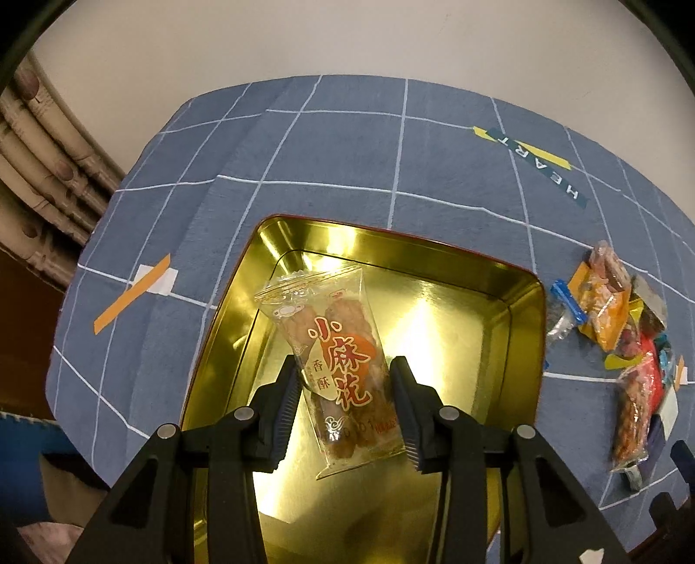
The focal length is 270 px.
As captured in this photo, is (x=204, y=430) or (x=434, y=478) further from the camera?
(x=434, y=478)

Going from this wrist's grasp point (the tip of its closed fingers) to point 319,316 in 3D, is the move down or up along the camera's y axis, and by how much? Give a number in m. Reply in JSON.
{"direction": "up", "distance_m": 0.025}

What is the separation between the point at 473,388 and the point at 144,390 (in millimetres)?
251

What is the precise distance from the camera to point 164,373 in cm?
17.1

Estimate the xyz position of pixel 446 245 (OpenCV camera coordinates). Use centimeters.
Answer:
(5.3, -2.7, 13.4)

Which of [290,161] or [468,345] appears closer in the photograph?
[468,345]

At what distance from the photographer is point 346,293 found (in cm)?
12.5

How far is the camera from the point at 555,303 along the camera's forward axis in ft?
0.502

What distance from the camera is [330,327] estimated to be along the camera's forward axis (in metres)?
0.118

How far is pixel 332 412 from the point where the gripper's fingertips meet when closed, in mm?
30

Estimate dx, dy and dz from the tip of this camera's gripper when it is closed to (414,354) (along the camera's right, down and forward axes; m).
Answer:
(0.044, 0.003, 0.033)

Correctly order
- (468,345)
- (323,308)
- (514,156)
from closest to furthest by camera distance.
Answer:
1. (323,308)
2. (468,345)
3. (514,156)

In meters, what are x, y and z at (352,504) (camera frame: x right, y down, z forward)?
(0.004, 0.134, 0.134)

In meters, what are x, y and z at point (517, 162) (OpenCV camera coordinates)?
(0.181, -0.141, 0.216)

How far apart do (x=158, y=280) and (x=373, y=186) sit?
0.697 ft

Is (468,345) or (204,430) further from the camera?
(468,345)

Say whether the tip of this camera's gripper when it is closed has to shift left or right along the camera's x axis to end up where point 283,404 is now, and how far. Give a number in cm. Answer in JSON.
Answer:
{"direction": "left", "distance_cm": 2.1}

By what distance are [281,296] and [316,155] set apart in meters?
0.176

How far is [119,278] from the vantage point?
0.213m

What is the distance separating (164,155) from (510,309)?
44.0 centimetres

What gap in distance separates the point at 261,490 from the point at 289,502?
0.067ft

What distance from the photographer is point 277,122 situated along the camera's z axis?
0.264m

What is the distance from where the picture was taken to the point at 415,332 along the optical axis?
16.8 cm

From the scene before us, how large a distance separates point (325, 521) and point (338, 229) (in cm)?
18.8

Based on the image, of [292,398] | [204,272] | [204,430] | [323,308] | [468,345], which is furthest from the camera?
[204,272]

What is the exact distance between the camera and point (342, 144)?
0.237m

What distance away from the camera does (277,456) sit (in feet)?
0.231
